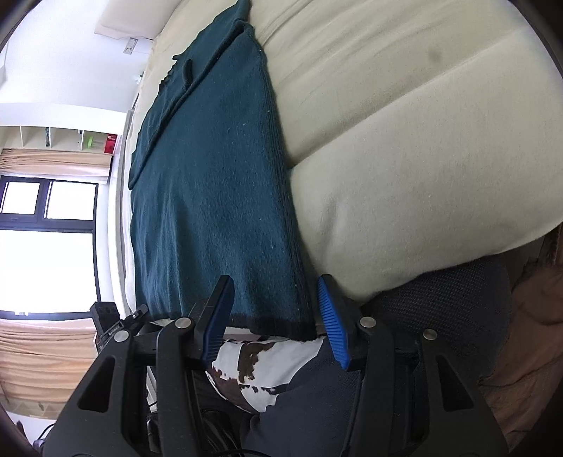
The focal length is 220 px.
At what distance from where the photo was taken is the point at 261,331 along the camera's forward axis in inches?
6.12

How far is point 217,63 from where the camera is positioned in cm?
25.9

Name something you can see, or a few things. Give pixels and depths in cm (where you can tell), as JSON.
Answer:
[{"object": "window", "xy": [46, 238]}, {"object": "cowhide-pattern rug", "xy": [260, 365], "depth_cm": 25.5}, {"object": "bed", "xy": [404, 140], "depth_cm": 9.5}]

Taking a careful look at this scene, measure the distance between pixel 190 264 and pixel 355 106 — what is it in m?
0.230

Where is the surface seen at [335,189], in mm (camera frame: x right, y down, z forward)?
(36, -23, 128)

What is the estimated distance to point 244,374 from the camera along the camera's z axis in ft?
0.914

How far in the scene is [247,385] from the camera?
272 millimetres

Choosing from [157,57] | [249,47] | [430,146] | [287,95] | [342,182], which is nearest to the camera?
[430,146]

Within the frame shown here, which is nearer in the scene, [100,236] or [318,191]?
[318,191]

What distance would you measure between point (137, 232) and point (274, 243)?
0.445 meters

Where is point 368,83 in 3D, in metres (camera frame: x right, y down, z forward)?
(0.063, -0.098, 0.115)

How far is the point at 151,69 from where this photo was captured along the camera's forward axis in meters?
0.671

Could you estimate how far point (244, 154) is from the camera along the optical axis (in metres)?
0.193

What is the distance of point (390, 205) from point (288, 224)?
71mm

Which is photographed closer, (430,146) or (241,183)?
(430,146)

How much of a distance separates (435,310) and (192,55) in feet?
1.816

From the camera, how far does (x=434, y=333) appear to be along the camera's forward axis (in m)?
0.067

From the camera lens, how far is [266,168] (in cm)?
17.0
